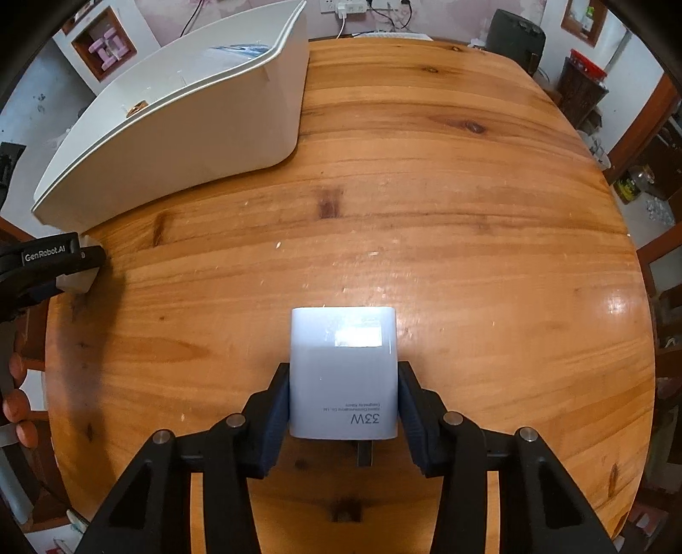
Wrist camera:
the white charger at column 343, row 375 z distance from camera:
9.4 centimeters.
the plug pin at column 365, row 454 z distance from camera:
10.2 centimeters.
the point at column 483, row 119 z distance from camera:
16.0 centimeters.
